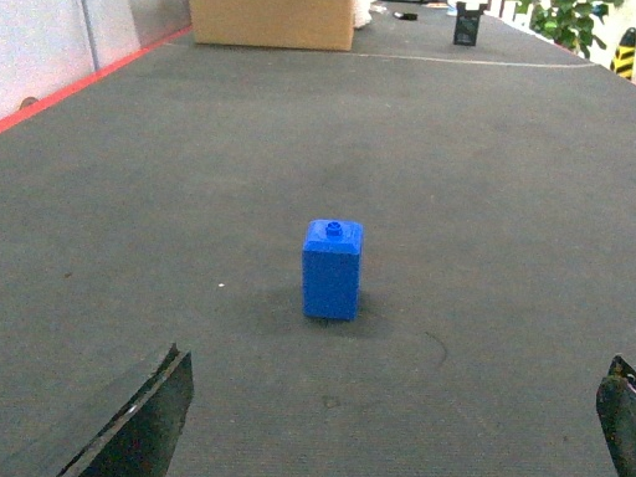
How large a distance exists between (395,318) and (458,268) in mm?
105

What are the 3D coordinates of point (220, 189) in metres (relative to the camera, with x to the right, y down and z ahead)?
(-0.122, -0.062, 0.645)

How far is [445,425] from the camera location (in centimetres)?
33.1

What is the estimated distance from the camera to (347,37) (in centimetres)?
142.2

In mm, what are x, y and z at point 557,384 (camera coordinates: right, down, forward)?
(177, 109, 359)

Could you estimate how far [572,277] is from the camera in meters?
0.48

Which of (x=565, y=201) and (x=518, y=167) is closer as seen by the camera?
(x=565, y=201)

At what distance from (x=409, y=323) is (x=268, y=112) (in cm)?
61.7

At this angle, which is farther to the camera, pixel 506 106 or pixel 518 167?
pixel 506 106

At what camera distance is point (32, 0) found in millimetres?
963

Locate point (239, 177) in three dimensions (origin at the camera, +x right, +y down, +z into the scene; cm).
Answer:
(-10.4, -8.2, 68.1)

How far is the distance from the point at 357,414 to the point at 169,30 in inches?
62.04

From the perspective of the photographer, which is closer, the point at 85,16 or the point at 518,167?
the point at 518,167

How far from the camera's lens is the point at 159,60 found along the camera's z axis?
4.190ft

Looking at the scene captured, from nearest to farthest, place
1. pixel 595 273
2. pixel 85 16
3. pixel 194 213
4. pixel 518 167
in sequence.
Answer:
pixel 595 273, pixel 194 213, pixel 518 167, pixel 85 16

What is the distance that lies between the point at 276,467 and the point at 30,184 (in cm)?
52.9

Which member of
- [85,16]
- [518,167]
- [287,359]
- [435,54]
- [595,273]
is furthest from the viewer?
[435,54]

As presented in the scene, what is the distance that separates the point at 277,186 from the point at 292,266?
0.612 feet

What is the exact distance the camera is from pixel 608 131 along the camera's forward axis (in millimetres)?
886

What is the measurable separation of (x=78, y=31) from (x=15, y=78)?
0.764ft

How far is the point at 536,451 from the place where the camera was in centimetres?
31.2

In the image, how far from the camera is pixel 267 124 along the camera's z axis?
0.86 meters

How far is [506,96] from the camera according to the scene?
106.5 cm
